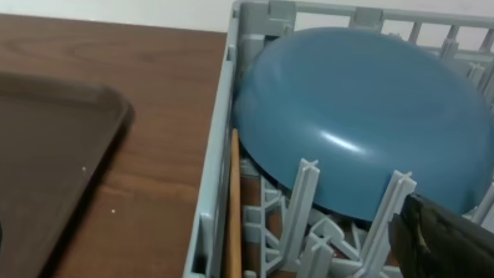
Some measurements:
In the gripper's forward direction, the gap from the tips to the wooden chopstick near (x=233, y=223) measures 12.0 centimetres.
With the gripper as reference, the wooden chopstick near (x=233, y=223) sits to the right.
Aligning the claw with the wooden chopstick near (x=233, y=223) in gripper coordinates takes 2.6 centimetres right and 11.1 centimetres down.
